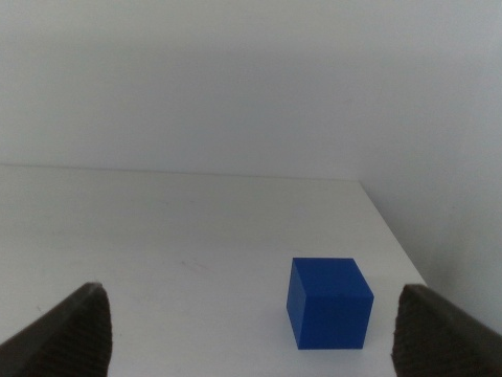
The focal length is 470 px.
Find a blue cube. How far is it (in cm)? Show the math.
Pixel: (327, 302)
Edges: (330, 258), (330, 349)
Span in the image = 349 - 258 = 91 px
Real span ≈ 6.8 cm
Depth = focal length × real span / span in the image = 470 × 6.8 / 91 = 35.1 cm
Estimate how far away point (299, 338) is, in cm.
35.2
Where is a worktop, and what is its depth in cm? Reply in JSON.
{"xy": [107, 230], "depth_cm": 50.5}
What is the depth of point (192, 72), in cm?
60.0
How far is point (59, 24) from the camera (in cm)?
57.6
